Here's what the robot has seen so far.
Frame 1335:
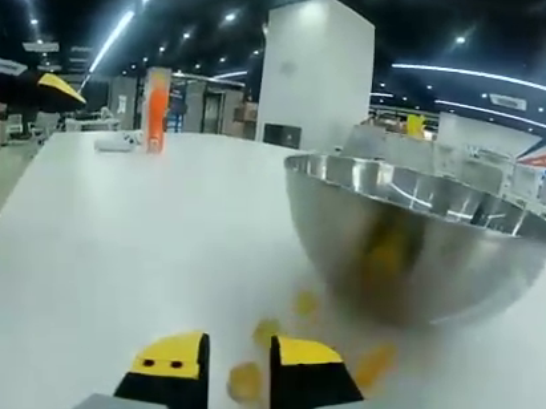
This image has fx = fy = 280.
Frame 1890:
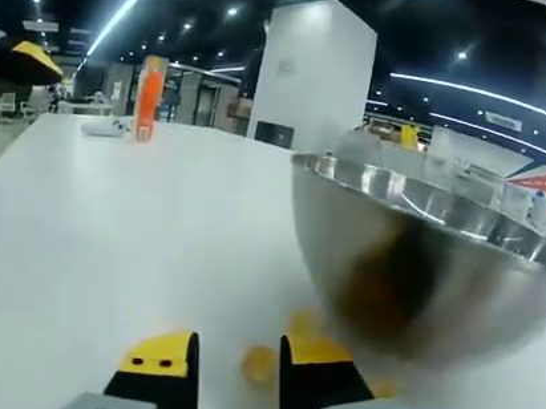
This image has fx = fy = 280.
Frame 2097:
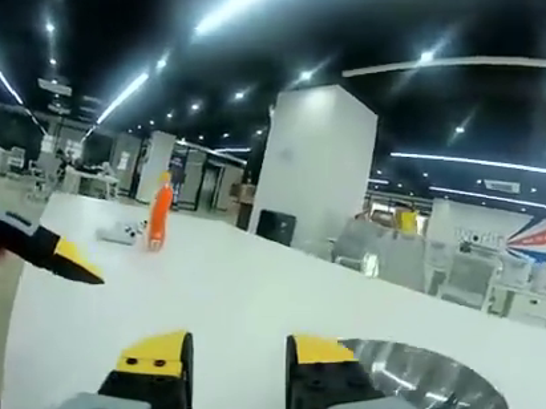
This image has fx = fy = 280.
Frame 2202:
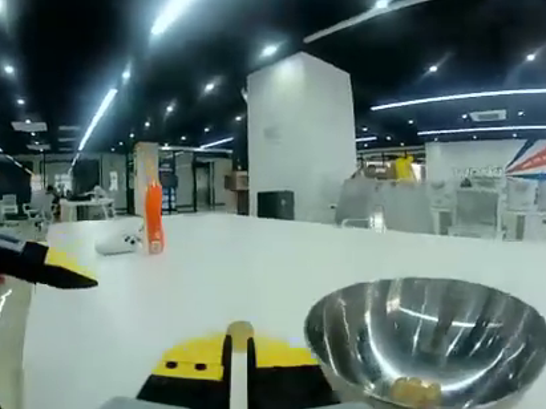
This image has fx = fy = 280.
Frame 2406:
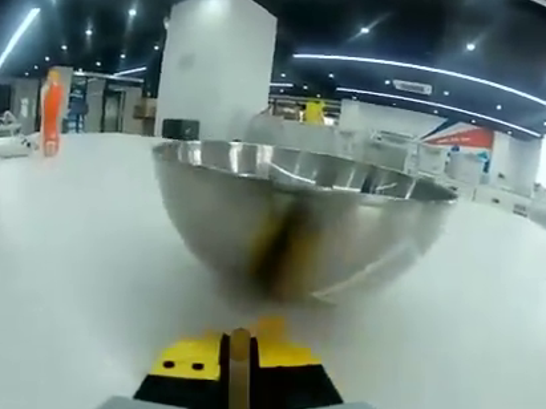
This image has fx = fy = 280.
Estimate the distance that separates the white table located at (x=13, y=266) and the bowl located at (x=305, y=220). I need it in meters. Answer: 0.213 metres
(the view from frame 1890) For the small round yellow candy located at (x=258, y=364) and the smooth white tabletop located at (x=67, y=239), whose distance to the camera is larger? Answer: The smooth white tabletop
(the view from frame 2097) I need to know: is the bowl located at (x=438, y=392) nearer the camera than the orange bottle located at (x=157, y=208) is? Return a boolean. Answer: True
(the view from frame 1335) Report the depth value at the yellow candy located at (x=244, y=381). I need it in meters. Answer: 0.107 metres
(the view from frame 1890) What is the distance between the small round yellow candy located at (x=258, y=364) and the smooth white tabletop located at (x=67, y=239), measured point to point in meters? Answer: 0.166 metres
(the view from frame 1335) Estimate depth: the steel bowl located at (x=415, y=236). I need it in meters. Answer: 0.092 metres
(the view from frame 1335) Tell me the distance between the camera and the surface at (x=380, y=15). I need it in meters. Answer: 3.063 metres
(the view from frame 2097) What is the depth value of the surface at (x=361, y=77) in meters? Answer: 3.235 metres
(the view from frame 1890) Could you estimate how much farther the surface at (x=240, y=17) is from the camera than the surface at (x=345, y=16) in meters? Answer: 1.096 metres
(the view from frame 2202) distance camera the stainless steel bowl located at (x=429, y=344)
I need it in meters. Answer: 0.202 metres
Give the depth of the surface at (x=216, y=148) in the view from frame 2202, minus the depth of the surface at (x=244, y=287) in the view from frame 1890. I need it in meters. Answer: 5.457 metres
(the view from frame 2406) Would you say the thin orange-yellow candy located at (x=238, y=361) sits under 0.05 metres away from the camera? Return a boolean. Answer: False
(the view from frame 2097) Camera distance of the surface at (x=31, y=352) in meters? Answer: 0.181 metres
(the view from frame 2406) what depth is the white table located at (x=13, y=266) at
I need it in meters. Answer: 0.141 metres
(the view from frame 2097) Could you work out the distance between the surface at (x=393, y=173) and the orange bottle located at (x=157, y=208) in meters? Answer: 6.101 metres
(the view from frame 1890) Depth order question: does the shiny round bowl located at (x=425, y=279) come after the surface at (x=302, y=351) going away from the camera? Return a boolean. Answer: False
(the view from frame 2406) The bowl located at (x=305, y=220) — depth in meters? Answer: 0.100 metres
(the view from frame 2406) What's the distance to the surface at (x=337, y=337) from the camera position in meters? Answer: 0.155 metres
